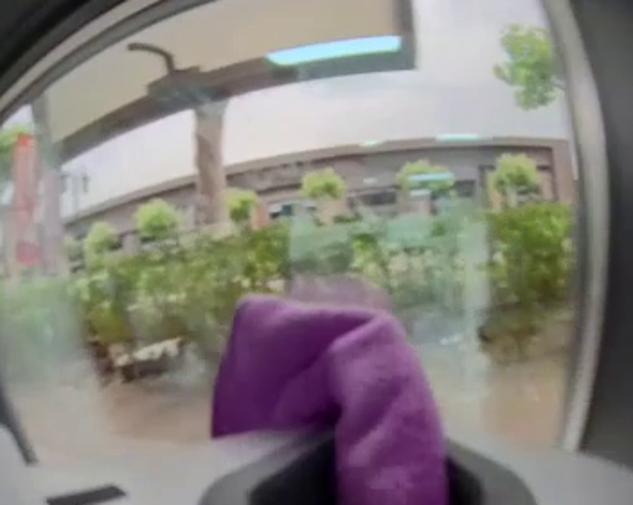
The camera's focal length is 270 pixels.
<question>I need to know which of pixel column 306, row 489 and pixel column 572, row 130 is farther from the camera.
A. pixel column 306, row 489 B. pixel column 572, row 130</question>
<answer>B</answer>
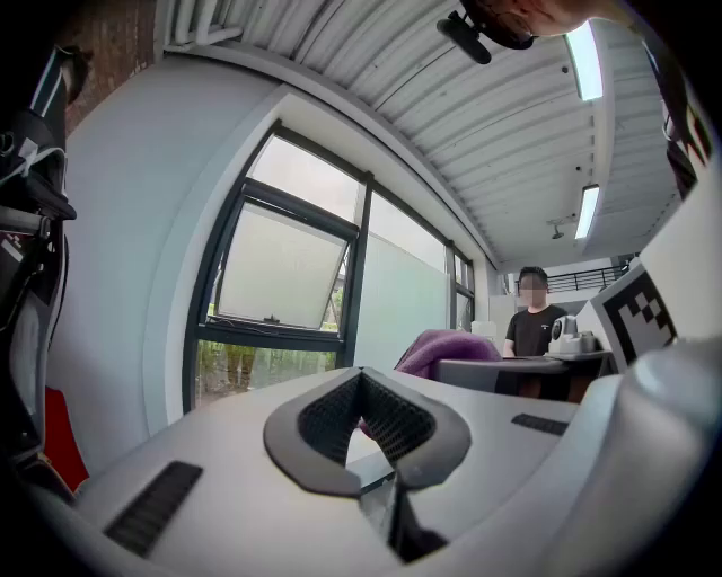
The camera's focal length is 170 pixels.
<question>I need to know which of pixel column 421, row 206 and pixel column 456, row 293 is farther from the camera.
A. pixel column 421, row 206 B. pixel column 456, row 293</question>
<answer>B</answer>
